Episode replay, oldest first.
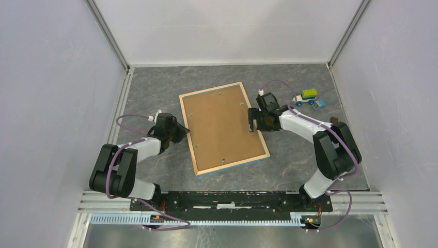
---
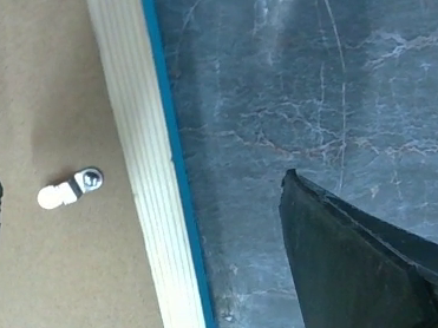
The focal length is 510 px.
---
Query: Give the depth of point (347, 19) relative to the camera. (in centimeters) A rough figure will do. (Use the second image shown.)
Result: 15cm
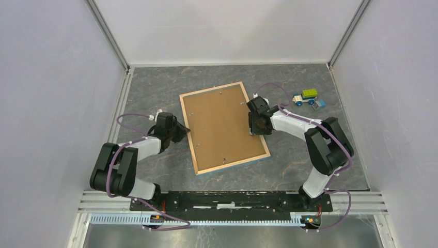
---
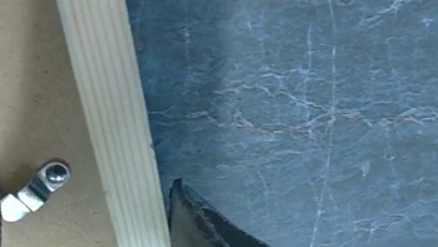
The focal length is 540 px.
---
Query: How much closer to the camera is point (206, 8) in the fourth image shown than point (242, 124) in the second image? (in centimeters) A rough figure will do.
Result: 3cm
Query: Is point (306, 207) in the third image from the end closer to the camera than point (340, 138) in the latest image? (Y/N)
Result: Y
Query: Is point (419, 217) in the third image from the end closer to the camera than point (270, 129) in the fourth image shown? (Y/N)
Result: N
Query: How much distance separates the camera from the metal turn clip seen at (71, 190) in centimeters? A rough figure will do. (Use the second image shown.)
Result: 17cm
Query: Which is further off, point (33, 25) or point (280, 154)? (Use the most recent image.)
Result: Point (280, 154)
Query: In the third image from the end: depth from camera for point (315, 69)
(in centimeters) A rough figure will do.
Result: 16cm
